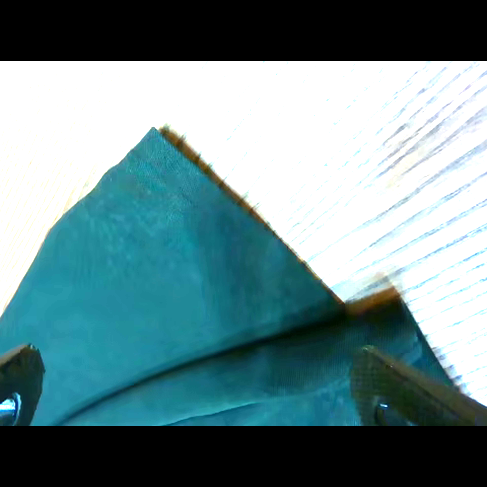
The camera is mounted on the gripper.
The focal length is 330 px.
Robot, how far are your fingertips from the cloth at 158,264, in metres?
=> 0.102 m
